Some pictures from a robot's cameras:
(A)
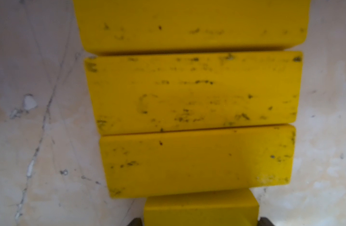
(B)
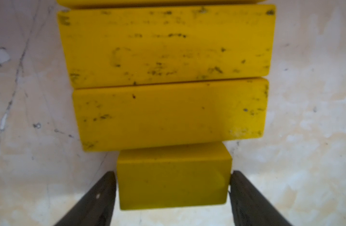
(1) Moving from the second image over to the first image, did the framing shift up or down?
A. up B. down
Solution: A
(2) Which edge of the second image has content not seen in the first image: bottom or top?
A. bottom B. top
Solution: A
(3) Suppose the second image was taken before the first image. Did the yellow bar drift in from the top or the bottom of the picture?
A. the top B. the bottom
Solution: A
